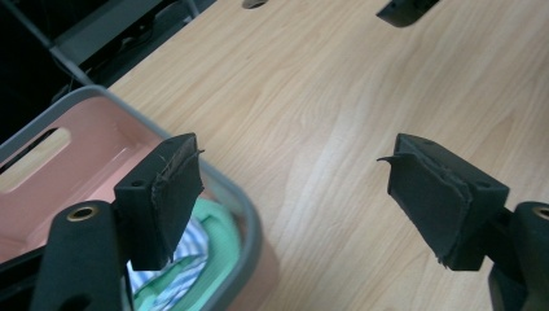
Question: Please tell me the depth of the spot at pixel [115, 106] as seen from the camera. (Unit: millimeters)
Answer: 289

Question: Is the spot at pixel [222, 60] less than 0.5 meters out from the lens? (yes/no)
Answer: Yes.

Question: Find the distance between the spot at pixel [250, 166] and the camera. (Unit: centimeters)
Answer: 28

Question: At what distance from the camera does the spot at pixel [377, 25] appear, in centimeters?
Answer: 36

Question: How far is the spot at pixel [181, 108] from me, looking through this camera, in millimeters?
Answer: 365

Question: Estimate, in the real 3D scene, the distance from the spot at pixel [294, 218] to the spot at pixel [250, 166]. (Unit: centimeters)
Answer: 7

